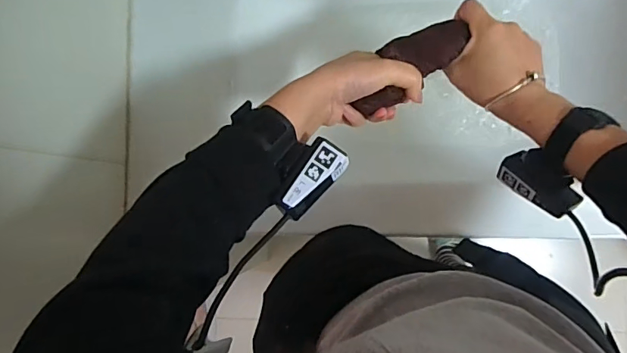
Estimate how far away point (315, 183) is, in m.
0.377
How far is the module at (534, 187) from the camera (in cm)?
42.4
